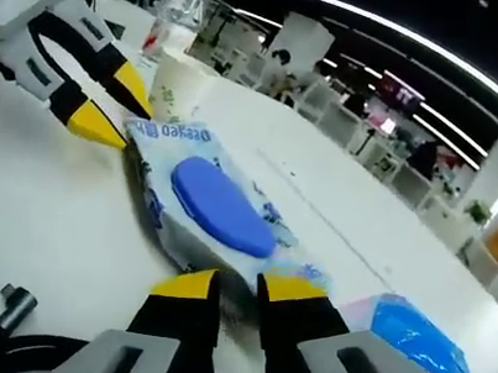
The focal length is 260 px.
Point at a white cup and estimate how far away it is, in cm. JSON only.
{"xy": [183, 80], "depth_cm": 25.6}
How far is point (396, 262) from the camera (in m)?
0.318
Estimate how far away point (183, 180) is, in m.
0.194
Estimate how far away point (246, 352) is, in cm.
11.8
